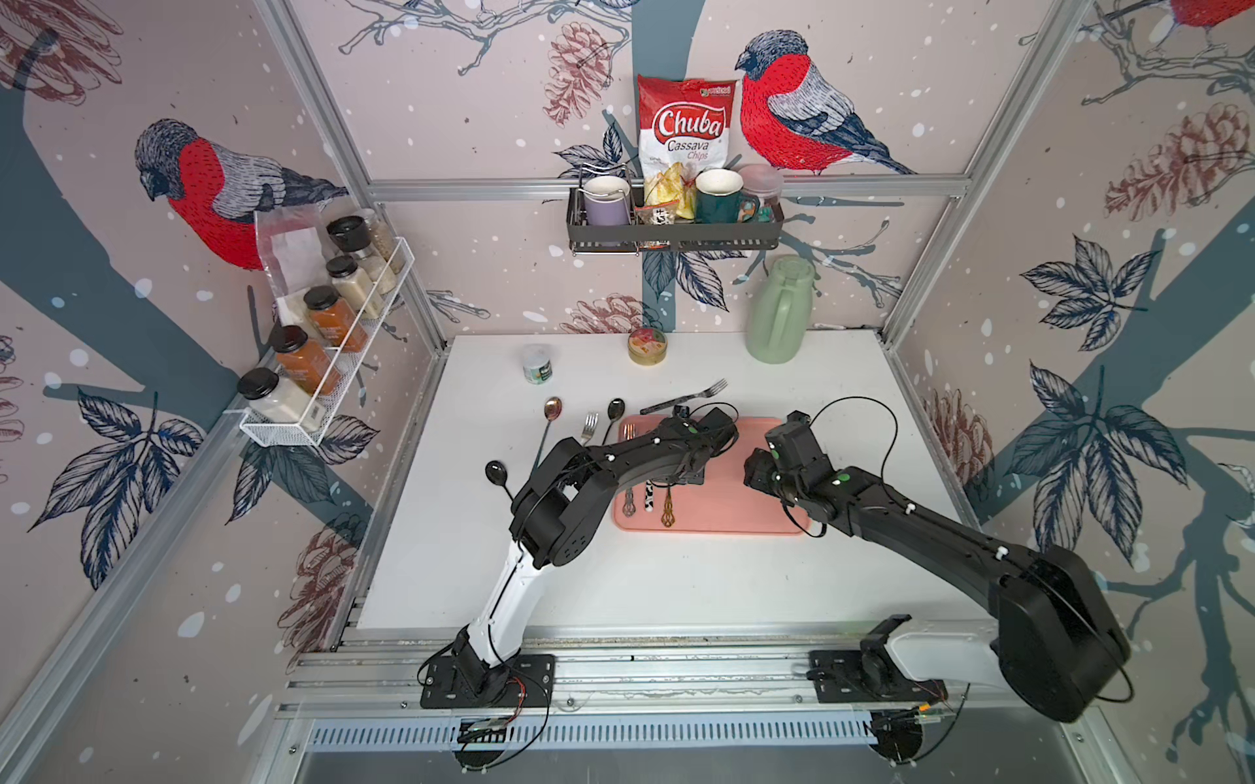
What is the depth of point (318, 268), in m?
0.756
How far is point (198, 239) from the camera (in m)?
0.616
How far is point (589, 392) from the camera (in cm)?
112.2
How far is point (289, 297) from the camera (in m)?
0.692
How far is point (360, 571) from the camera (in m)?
0.913
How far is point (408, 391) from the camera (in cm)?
115.9
